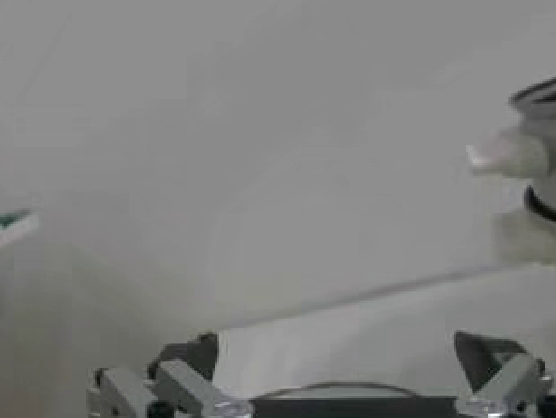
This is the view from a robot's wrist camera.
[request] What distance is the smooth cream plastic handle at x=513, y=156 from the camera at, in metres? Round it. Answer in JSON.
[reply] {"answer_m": 0.37}
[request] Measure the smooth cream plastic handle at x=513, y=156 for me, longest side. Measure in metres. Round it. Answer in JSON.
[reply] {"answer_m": 0.05}
